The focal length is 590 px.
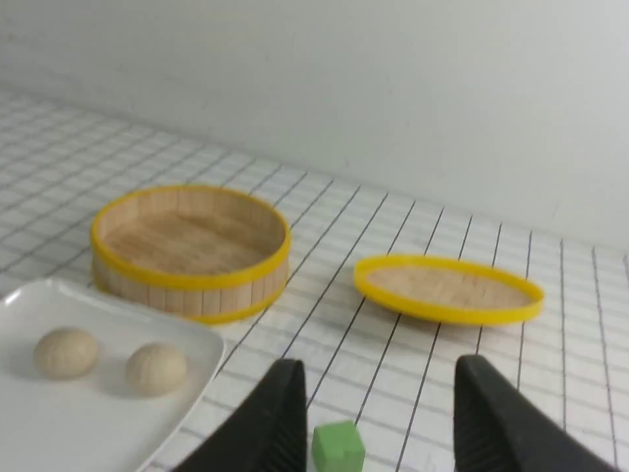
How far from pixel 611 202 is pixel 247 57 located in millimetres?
608

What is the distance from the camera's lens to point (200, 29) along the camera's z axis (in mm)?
987

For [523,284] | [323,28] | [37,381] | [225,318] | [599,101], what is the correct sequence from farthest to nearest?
[323,28]
[599,101]
[523,284]
[225,318]
[37,381]

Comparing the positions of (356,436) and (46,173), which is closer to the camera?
(356,436)

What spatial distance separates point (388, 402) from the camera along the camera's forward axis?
57.5cm

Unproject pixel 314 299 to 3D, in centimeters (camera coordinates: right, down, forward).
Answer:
(0.0, 7.6, 71.2)

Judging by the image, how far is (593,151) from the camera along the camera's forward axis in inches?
32.60

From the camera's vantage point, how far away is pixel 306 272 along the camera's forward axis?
0.763m

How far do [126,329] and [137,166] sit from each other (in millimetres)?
422

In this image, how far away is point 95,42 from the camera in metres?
1.092

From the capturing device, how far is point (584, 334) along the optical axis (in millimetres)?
707

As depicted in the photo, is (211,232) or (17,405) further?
(211,232)

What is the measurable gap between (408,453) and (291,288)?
0.269m

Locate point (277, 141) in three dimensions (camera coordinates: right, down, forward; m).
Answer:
(-0.063, -0.162, 1.036)

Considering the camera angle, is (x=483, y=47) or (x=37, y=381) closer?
(x=37, y=381)

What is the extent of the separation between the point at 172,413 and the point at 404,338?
10.45 inches

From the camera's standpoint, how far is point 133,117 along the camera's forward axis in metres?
1.138

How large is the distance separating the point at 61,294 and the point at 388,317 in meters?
0.358

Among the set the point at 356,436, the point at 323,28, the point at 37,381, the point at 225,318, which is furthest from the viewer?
the point at 323,28

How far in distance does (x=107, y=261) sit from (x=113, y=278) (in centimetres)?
1.8

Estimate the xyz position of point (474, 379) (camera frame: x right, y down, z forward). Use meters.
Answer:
(0.027, 0.025, 0.100)

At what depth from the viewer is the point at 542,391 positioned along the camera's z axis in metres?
0.611

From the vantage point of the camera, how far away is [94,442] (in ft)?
1.643
